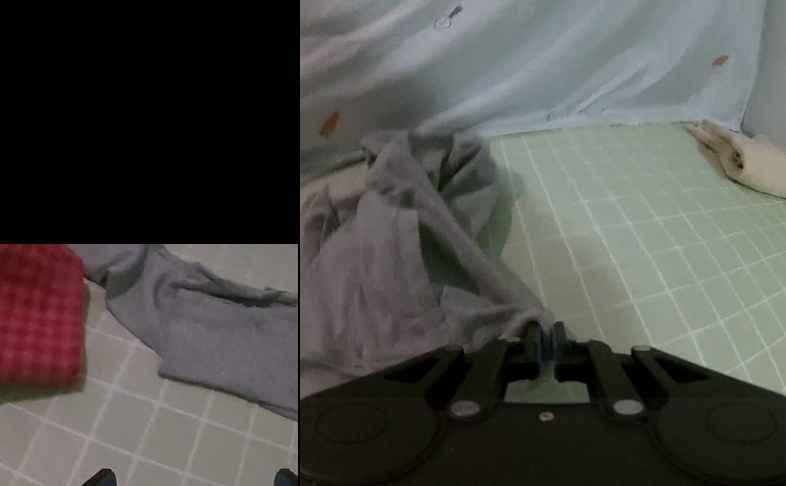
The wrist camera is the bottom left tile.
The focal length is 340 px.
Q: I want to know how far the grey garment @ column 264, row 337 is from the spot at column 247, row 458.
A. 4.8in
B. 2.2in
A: A
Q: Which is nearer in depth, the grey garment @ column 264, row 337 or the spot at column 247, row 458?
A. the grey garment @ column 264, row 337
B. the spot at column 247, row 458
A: B
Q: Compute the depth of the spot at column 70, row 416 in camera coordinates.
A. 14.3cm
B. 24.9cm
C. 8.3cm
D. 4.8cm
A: B
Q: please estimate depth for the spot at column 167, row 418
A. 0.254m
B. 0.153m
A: A
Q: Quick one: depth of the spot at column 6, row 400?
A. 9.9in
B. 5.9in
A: A
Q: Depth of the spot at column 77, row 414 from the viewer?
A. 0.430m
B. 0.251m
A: B
